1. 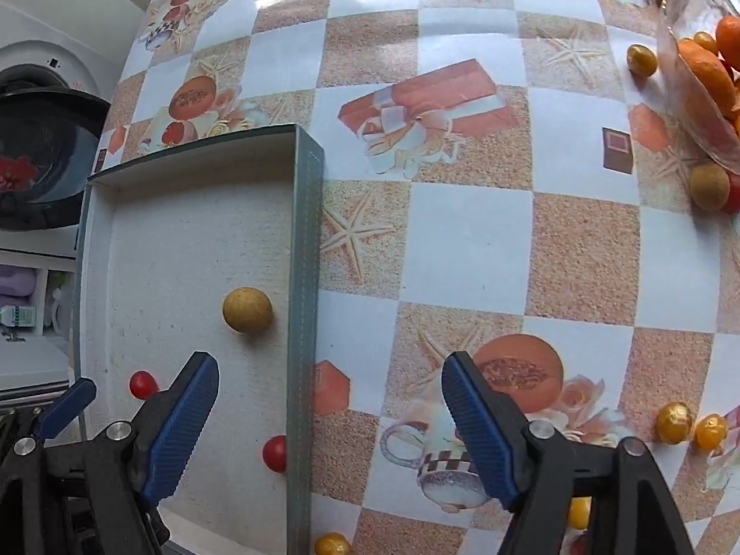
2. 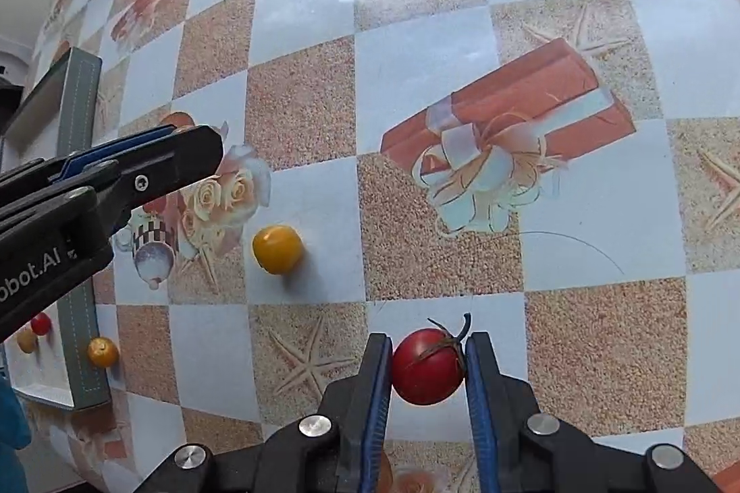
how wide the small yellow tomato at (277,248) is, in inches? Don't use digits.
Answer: one inch
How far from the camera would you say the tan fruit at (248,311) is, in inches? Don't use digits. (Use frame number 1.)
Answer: eight inches
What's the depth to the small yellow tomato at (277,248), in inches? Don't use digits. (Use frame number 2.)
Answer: seven inches
